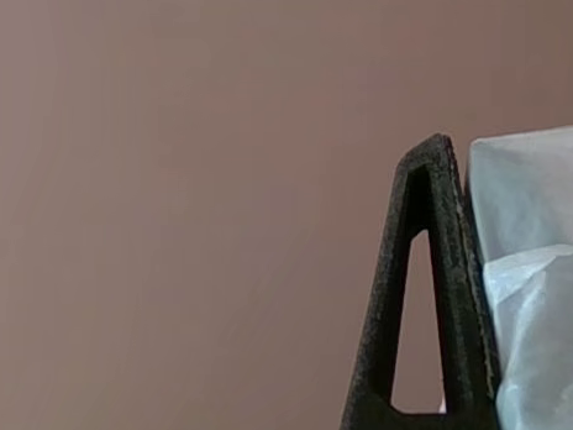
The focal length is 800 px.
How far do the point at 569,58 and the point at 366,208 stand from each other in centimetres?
34.7

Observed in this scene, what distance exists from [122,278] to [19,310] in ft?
0.316

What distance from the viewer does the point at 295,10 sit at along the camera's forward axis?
2.745ft

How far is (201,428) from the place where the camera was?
2.807 ft

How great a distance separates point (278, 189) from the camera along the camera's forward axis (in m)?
0.852

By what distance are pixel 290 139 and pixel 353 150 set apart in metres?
0.077

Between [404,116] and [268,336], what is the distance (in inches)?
11.37

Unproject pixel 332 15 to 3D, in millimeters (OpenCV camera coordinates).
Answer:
(52, -215, 854)

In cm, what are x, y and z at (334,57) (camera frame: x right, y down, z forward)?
(5.3, -17.1, 85.9)

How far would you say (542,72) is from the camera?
0.964 m

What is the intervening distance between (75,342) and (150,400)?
96 millimetres

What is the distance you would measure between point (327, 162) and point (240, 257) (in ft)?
0.458

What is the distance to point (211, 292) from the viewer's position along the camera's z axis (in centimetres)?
84.0

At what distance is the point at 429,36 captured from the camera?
35.42 inches

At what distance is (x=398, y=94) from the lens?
895 millimetres

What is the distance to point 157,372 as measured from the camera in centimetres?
83.3

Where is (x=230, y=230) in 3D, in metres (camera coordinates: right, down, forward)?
(-0.055, 0.015, 0.837)

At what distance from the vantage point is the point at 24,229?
0.777m
